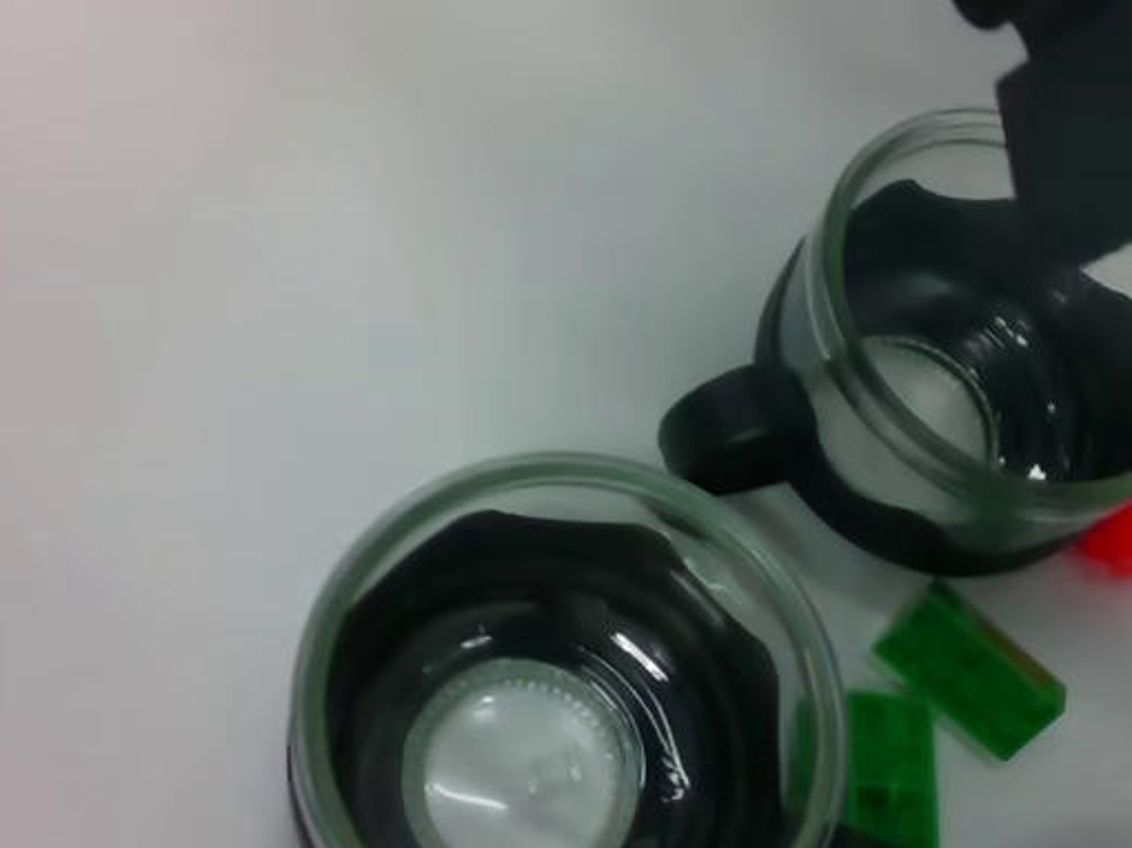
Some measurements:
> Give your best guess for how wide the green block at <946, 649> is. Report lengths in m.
0.02
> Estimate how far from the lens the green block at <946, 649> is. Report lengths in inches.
10
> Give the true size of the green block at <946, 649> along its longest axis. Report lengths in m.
0.03
